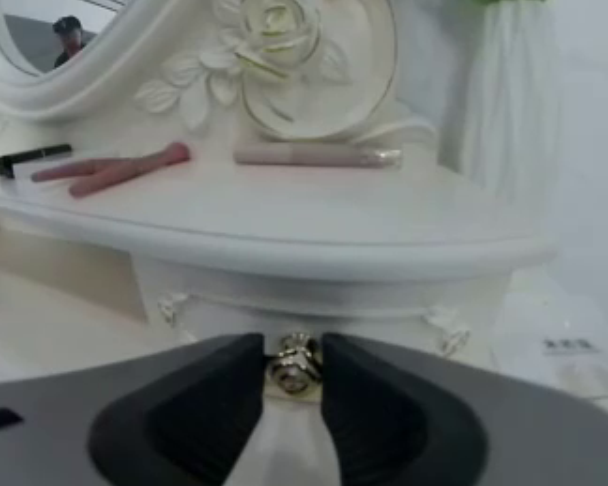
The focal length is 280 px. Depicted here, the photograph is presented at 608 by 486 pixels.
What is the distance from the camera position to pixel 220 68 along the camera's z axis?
0.582 ft

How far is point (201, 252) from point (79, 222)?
66mm

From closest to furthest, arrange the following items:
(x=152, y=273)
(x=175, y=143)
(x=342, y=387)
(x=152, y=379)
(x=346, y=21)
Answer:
1. (x=152, y=379)
2. (x=342, y=387)
3. (x=152, y=273)
4. (x=346, y=21)
5. (x=175, y=143)

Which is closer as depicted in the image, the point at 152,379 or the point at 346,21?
the point at 152,379

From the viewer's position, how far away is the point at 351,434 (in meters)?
0.090

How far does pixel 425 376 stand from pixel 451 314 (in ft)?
0.185

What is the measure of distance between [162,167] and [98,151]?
0.109 meters

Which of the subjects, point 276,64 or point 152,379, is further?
point 276,64

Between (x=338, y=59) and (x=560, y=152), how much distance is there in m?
0.158

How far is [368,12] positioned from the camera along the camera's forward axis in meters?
0.146

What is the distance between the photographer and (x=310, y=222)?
0.355ft

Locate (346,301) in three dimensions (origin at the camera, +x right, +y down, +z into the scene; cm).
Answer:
(1.7, 2.3, 11.2)

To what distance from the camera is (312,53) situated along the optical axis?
15.6cm

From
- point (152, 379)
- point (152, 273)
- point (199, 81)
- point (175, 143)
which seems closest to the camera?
point (152, 379)

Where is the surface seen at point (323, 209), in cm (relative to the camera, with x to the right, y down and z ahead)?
(0.9, -1.5, 12.3)

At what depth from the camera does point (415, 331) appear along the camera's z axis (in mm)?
117

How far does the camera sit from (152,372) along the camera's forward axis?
72 millimetres

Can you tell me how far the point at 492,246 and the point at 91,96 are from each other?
301mm

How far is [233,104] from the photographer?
0.190m

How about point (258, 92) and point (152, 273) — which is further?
point (258, 92)

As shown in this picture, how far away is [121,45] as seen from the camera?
0.164 metres

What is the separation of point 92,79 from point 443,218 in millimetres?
279

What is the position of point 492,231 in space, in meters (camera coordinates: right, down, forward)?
(0.075, -0.002, 0.101)
